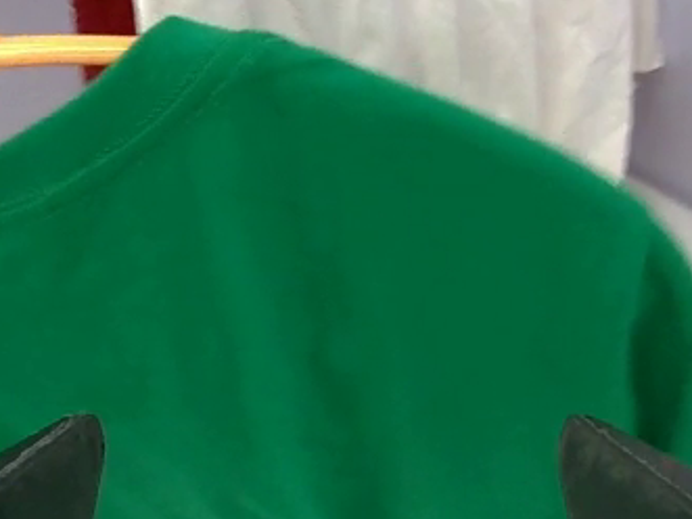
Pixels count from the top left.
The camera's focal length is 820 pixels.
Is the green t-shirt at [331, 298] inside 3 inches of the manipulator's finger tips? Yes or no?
No.

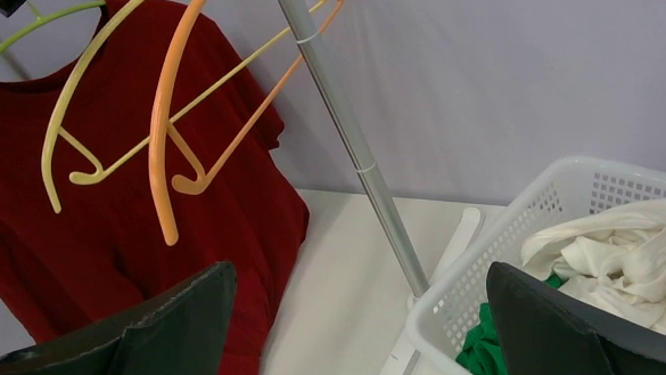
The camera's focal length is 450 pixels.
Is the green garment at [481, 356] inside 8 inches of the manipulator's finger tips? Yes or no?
No.

